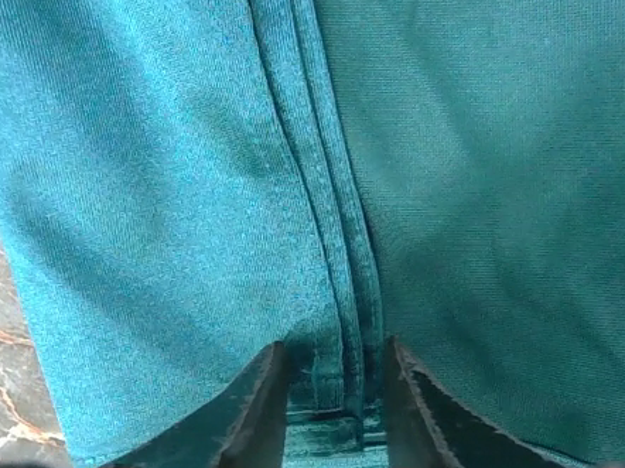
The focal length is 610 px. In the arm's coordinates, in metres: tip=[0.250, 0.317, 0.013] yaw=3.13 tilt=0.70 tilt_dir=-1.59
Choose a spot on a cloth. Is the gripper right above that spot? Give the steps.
Cloth: pixel (325, 144)
Spot straight below the gripper: (335, 356)
Offset right in the picture ≈ -0.002 m
Offset up in the picture ≈ 0.050 m
Picture right, in the arm's axes = (cos(yaw), sin(yaw)) = (cos(3.13), sin(3.13)) = (-1.000, 0.012)
Picture up, in the arm's axes = (-sin(yaw), cos(yaw)) = (-0.012, -1.000)
Move = offset right × picture right + offset up × picture up = -0.002 × (-1.000, 0.012) + 0.050 × (-0.012, -1.000) = (0.001, -0.050) m
New position = tip + move = (0.250, 0.317) + (0.001, -0.050) = (0.251, 0.267) m
Distance to move = √(0.001² + (-0.050)²) = 0.050 m
Lined up (within 0.02 m)? 0.050 ≥ 0.02, so no
